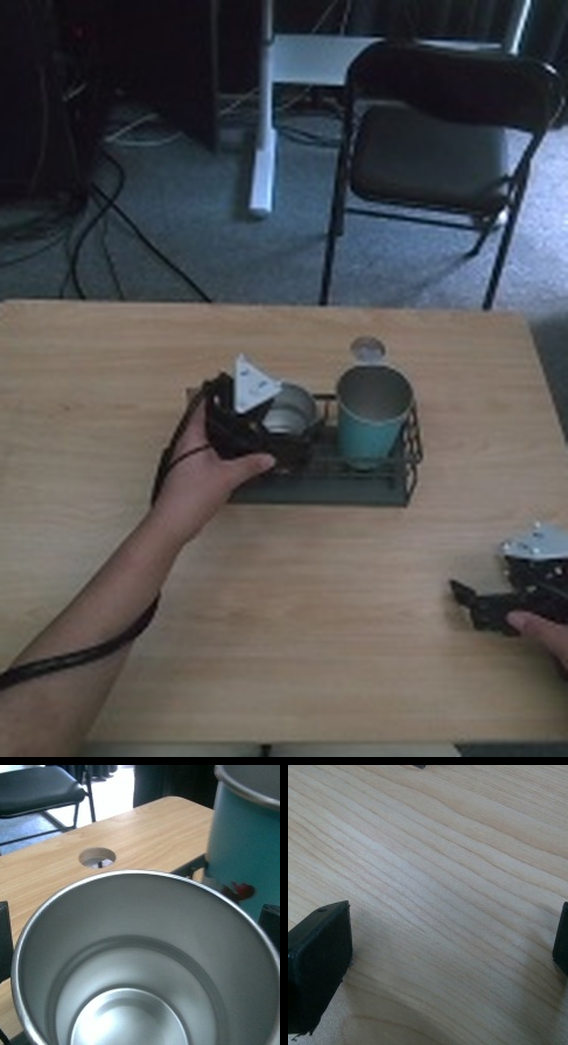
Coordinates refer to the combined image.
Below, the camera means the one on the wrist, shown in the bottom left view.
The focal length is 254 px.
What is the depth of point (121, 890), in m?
0.09
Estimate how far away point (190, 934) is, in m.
0.09
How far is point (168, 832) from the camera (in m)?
0.39
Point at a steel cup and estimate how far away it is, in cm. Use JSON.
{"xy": [147, 958], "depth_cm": 10.1}
